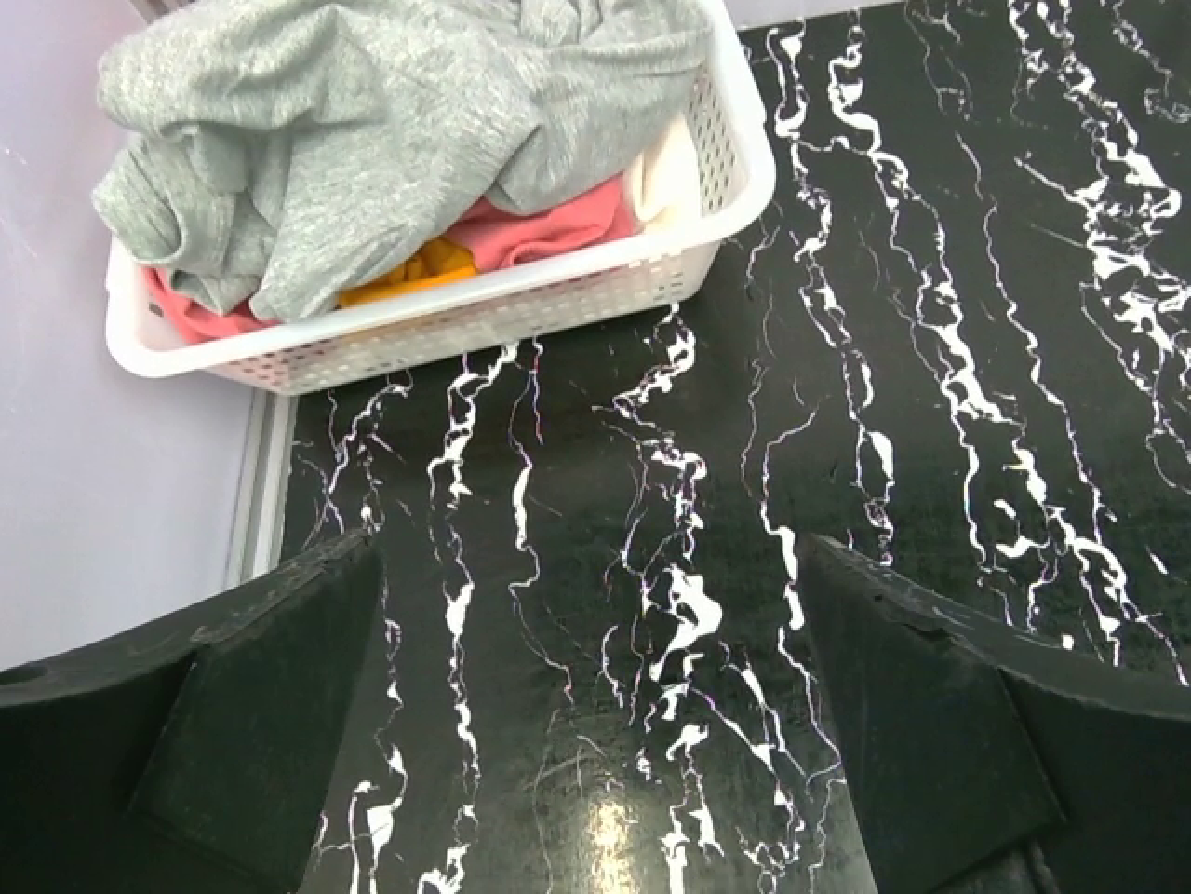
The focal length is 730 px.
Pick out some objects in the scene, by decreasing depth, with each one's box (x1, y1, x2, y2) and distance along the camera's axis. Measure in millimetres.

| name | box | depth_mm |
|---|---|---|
| red cloth | [143, 268, 275, 345] | 374 |
| white plastic laundry basket | [106, 0, 774, 395] | 365 |
| yellow cloth | [339, 238, 478, 307] | 356 |
| red cloth | [445, 177, 636, 272] | 348 |
| gray cloth | [93, 0, 709, 320] | 311 |

